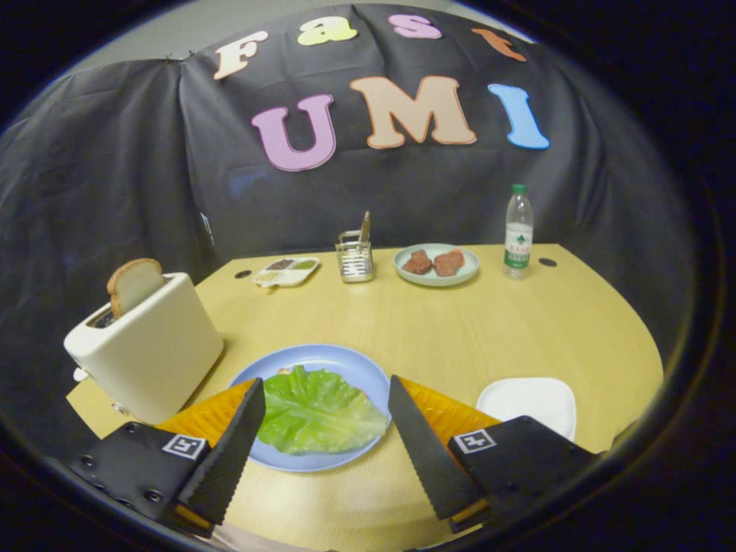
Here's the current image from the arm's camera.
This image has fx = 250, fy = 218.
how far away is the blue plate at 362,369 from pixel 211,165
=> That's roughly 42.6 inches.
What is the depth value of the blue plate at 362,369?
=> I'd say 12.3 inches.
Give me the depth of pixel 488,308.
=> I'd say 17.9 inches.
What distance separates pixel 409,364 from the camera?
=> Depth: 13.4 inches.
